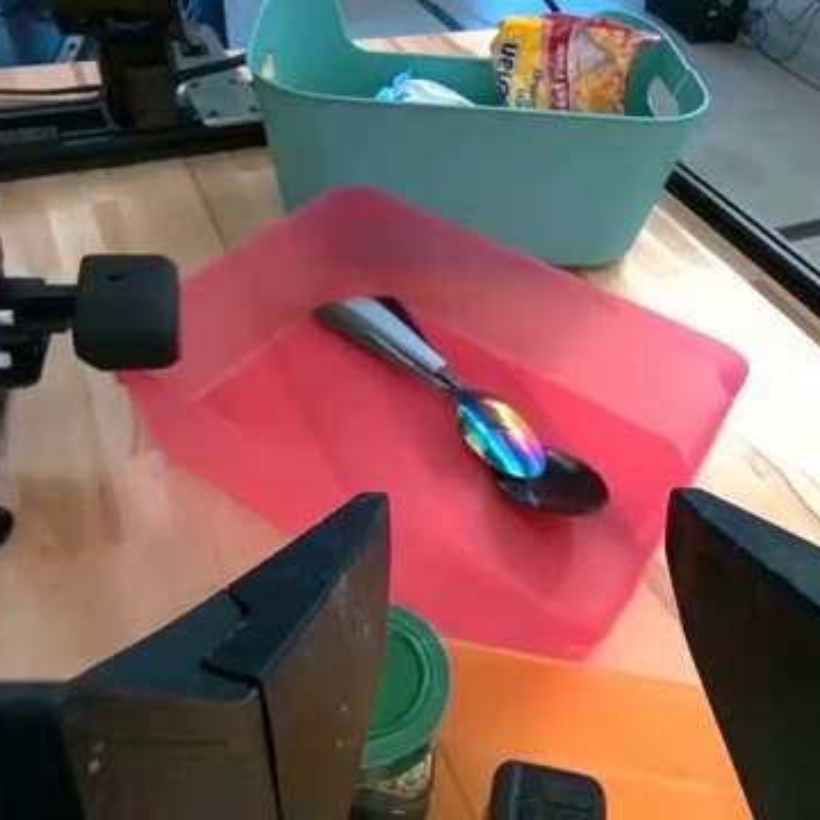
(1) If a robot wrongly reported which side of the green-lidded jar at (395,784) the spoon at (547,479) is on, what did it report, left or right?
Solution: Left.
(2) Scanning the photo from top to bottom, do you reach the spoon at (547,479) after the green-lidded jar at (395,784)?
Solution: No.
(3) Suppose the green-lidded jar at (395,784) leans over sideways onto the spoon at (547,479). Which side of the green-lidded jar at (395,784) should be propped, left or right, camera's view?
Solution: Right.
